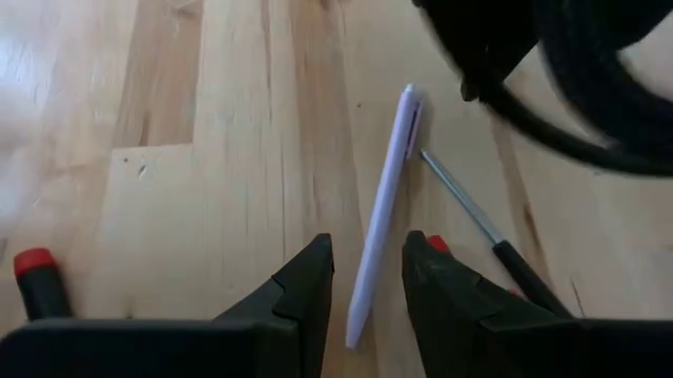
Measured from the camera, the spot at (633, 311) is 6in away.
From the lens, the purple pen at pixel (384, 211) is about 7in away.
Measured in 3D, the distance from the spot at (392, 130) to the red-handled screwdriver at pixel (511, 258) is 3in.
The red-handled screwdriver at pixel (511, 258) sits 6in from the camera.
